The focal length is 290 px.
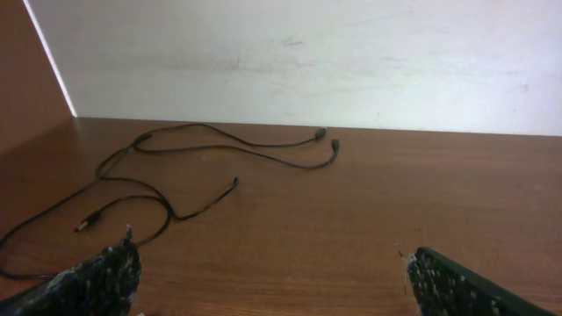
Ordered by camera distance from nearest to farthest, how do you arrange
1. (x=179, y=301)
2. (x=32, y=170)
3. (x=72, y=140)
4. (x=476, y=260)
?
(x=179, y=301) < (x=476, y=260) < (x=32, y=170) < (x=72, y=140)

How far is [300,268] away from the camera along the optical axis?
29.9 cm

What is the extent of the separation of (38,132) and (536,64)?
98.7 centimetres

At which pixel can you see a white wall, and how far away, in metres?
(352,53), 0.547 metres

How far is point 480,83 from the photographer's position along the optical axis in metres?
0.548

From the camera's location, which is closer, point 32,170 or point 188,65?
point 32,170

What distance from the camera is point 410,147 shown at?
21.04 inches

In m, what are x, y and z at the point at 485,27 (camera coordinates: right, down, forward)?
(0.361, -0.233, 0.501)

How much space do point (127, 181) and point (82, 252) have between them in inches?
5.59

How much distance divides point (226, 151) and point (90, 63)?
0.383 meters

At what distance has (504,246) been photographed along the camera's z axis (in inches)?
12.70

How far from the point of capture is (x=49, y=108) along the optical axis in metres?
0.617

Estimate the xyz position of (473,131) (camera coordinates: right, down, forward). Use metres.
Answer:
(0.404, -0.058, 0.595)

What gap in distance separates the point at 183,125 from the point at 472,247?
0.565m

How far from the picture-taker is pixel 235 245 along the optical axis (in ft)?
1.068

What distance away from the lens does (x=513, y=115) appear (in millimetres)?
571

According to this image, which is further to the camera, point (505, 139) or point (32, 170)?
point (505, 139)

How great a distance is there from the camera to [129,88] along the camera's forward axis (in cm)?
63.5
